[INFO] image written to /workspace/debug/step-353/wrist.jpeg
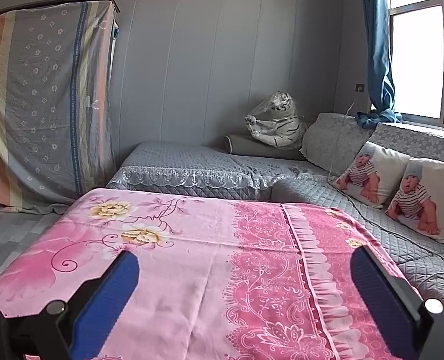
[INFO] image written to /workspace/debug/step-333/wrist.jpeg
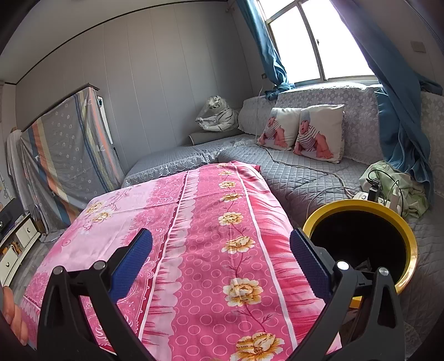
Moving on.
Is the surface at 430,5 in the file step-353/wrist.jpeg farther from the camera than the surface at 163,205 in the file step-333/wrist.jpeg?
Yes
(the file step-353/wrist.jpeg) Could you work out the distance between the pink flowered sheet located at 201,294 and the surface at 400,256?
72 centimeters
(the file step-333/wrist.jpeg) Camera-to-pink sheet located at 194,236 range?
32 centimeters
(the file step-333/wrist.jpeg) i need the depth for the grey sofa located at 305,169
81 centimeters
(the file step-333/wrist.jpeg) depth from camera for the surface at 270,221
33 centimeters
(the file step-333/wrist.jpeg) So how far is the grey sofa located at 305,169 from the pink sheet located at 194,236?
71 centimeters
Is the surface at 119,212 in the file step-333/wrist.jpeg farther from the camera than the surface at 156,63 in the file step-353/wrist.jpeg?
No
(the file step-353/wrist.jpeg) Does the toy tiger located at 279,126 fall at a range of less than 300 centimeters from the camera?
Yes
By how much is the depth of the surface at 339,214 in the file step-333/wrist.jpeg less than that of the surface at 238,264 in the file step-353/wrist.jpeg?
11 centimeters
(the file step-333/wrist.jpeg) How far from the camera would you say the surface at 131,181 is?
142 centimeters
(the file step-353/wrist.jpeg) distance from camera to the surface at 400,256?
71 centimeters
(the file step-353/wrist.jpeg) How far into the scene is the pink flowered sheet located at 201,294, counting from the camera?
36 centimeters
